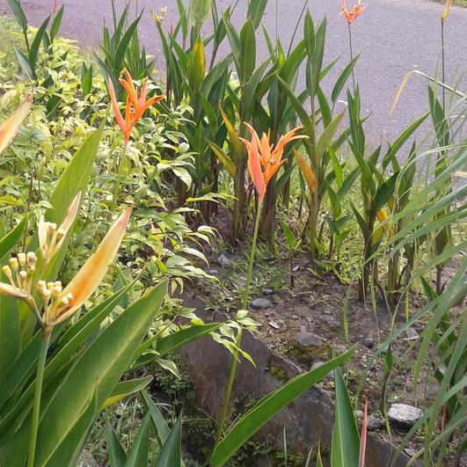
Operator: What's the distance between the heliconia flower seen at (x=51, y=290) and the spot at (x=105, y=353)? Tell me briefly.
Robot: From the heliconia flower seen at (x=51, y=290) to the spot at (x=105, y=353) it is 8 cm.
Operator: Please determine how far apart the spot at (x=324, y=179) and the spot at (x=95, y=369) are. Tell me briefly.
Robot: As the crow flies, the spot at (x=324, y=179) to the spot at (x=95, y=369) is 34 cm.
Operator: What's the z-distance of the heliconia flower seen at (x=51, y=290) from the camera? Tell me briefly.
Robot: The heliconia flower seen at (x=51, y=290) is at a depth of 79 cm.
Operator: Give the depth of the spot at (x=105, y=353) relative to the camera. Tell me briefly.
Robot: Along the camera's viewing axis, the spot at (x=105, y=353) is 84 cm out.
